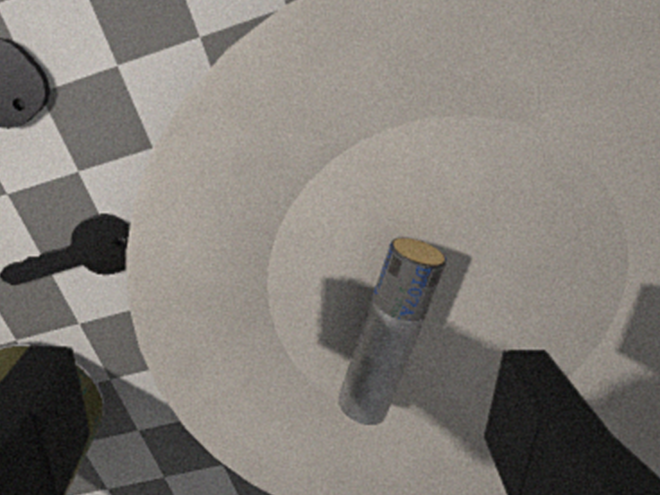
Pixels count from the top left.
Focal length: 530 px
Please give distance of the key @ (83, 250) from the battery @ (390, 329). Measure in cm. Just the number.
Answer: 10.7
What is the depth value of the key @ (83, 250)? Measure in cm. Just the number.
Answer: 17.9
Tell me the distance from the viewpoint to the point at (275, 488). Measure in cm. Just the number.
Answer: 21.4
Measure the point at (540, 216) to the plate @ (477, 158), straight line. Measure in cm. Just the number.
Answer: 2.9
Between the plate @ (477, 158) and the point at (235, 373), what's closest to the camera?
Answer: plate @ (477, 158)
Is the point at (305, 38) more in the foreground than the battery @ (390, 329)? Reply YES or NO.
Answer: YES.
Looking from the camera, how much further away is the point at (540, 216) than the point at (603, 81)? Measure in cm. Just the number.
Answer: 2.5
